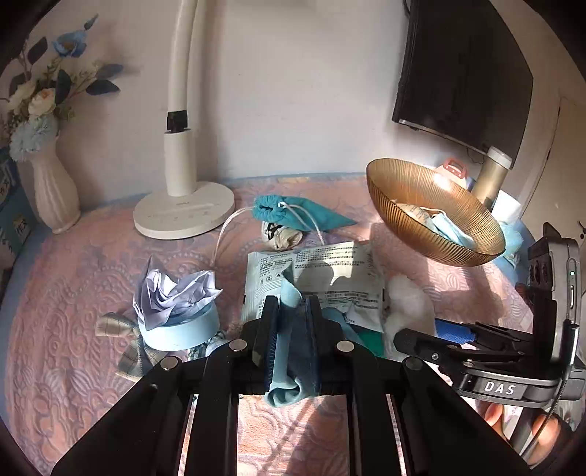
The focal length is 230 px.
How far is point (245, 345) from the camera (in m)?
0.08
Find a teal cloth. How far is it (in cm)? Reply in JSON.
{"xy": [265, 209], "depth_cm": 22.1}
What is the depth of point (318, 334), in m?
0.09
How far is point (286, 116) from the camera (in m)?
0.37
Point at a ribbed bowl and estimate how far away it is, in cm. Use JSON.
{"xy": [393, 179], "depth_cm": 39.4}
